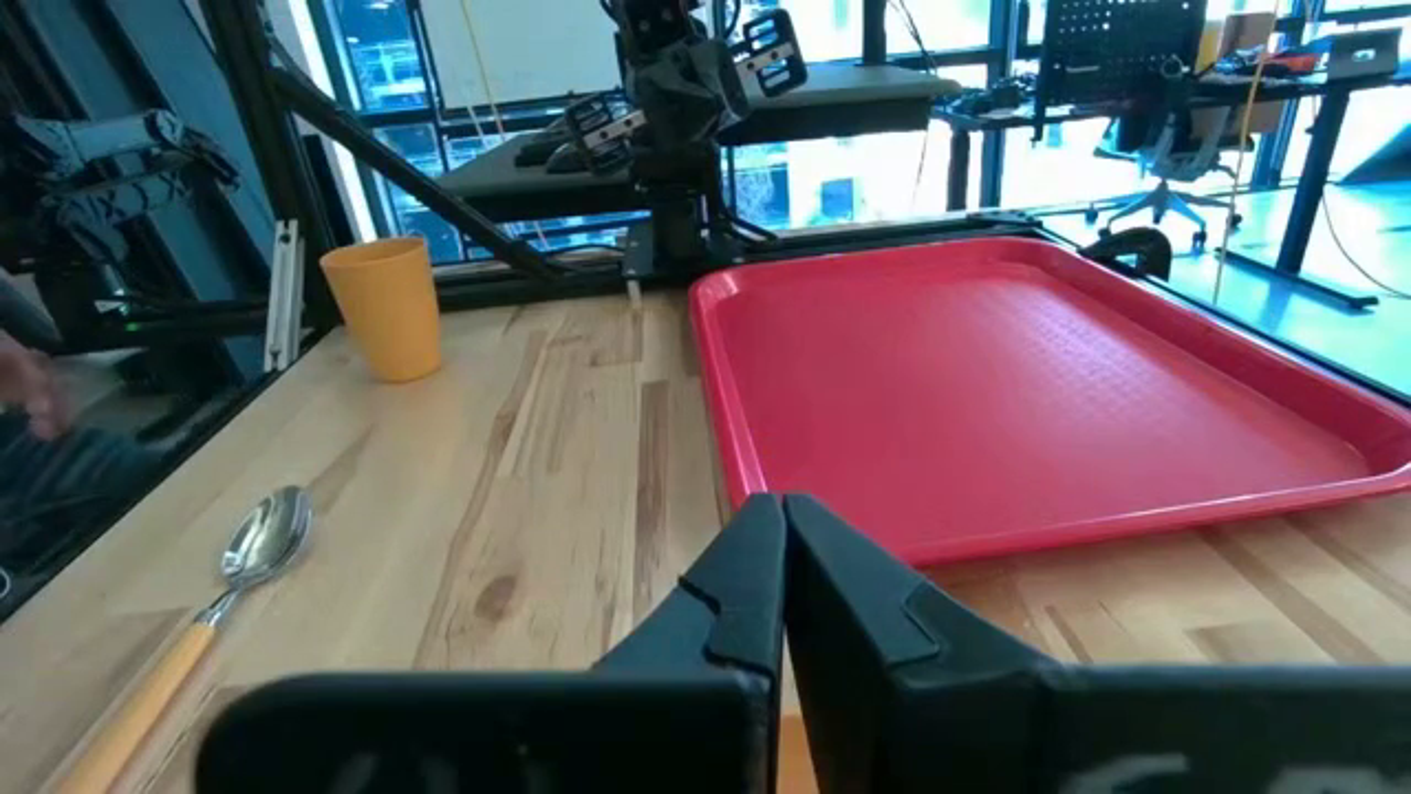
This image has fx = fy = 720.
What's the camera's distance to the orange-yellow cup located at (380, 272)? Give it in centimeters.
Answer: About 53.3 centimeters.
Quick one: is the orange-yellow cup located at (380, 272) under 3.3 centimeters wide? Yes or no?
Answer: No.
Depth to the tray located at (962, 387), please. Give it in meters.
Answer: About 0.481 meters.
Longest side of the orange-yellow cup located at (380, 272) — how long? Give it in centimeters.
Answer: About 11.1 centimeters.
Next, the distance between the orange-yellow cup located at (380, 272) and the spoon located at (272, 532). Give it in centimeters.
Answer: About 22.8 centimeters.
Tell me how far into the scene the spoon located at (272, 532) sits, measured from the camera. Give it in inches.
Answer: About 14.8 inches.
